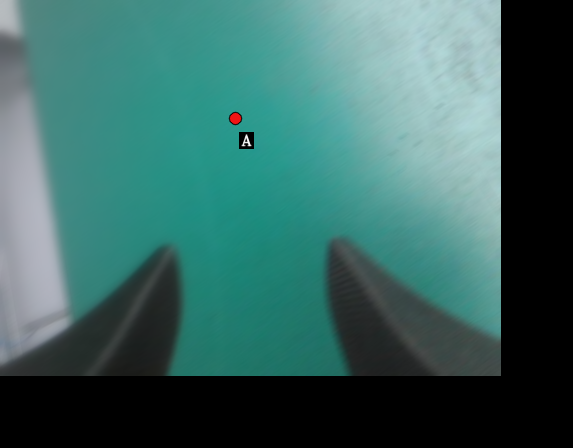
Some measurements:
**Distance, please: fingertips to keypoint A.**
8.8 inches.

